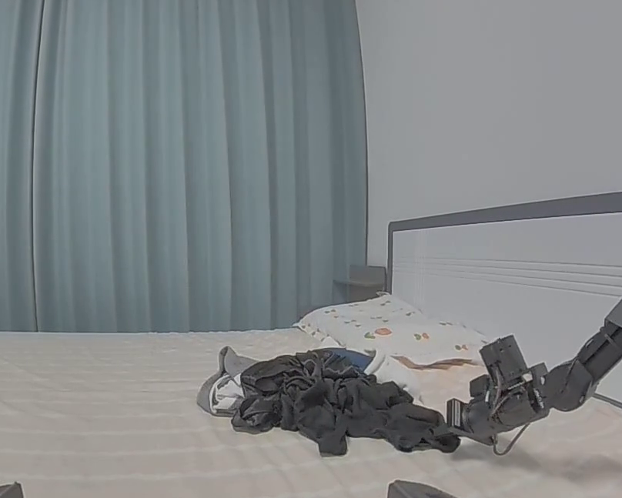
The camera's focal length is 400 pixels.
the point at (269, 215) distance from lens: 2.0 metres
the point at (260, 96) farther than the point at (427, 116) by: 0.4 metres
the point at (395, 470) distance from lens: 0.6 metres
